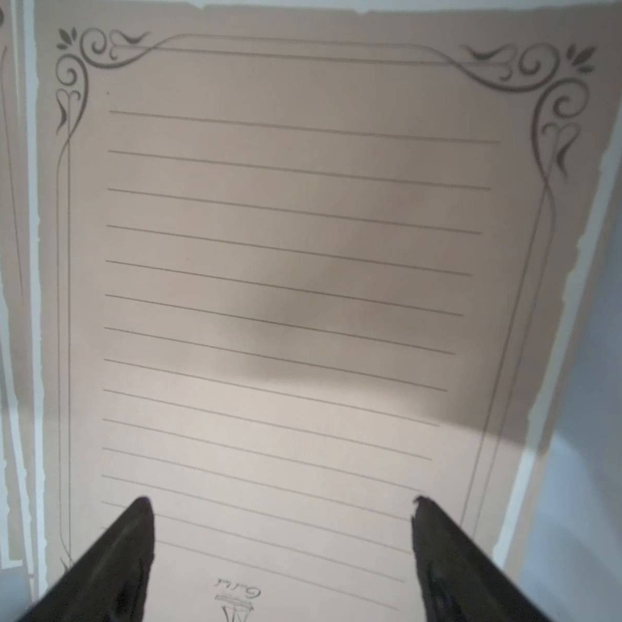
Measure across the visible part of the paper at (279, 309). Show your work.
True size ≈ 20.1 cm
Endpoints: (10, 309), (577, 311)
Size in the image = √((577 − 10)² + (311 − 309)²) = 567 px
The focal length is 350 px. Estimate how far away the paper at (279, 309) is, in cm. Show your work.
Distance from the camera = focal length × true size ÷ size in the image = 350 × 20.1 ÷ 567 = 12.4 cm
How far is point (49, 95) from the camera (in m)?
0.125
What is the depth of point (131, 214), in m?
0.127
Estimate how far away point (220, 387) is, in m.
0.133
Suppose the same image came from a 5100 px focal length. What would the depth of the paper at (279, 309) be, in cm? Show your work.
Distance from the camera = focal length × true size ÷ size in the image = 5100 × 20.1 ÷ 567 = 180.8 cm
